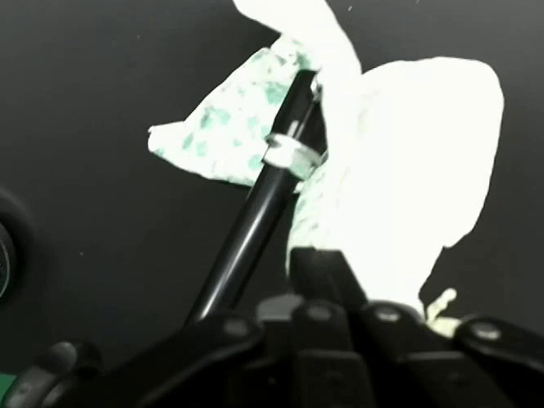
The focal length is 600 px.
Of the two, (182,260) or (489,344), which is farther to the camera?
(182,260)

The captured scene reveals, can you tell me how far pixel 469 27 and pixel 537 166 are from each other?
0.374 ft

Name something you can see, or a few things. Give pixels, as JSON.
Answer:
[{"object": "cloth", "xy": [414, 163]}]

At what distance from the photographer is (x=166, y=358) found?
107mm

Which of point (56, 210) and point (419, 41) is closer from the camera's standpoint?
point (419, 41)

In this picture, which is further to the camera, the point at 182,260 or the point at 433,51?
the point at 182,260

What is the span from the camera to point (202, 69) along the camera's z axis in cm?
44.1

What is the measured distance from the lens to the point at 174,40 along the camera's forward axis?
0.435 metres

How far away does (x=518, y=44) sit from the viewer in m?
0.438

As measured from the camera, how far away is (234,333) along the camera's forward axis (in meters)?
0.116

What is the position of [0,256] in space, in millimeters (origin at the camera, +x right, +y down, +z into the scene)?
(-209, 40, 445)

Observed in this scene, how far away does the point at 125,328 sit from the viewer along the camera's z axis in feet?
1.626

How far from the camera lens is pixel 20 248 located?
47.7cm

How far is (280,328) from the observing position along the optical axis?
5.08 inches

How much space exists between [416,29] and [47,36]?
10.46 inches

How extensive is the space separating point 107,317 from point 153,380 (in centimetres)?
41.5

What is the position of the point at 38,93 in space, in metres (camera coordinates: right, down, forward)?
(-0.178, -0.084, 0.445)

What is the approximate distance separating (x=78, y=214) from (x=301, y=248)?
0.344m
